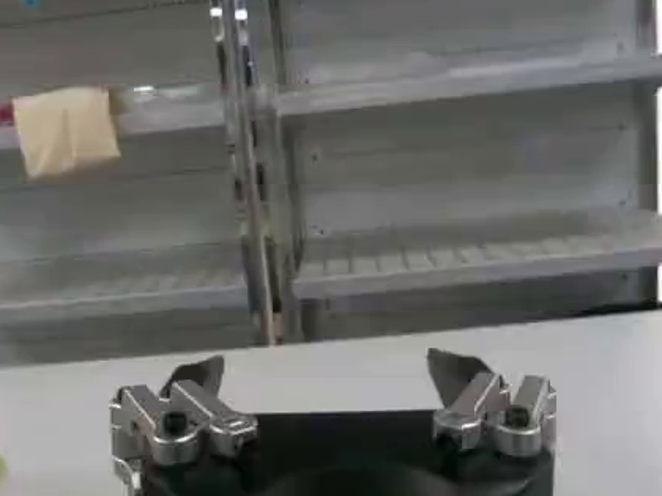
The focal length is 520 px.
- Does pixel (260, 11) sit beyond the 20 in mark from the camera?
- yes
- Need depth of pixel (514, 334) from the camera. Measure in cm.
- About 57.3 cm from the camera.
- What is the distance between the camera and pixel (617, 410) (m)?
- Close to 0.423 m.
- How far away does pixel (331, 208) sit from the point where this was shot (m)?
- Estimated at 1.409 m.
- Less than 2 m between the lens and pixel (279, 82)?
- yes
